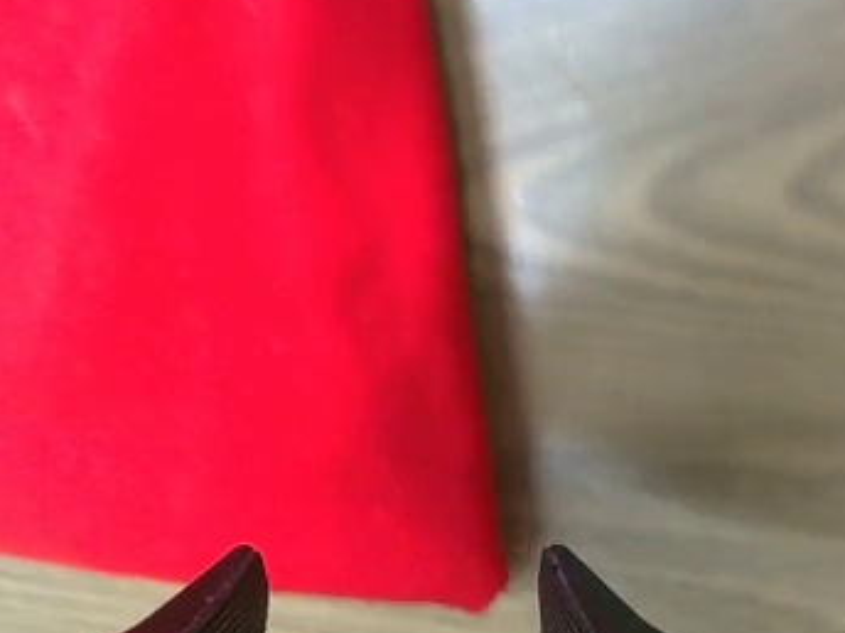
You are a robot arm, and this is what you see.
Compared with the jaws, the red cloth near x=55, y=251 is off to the left.
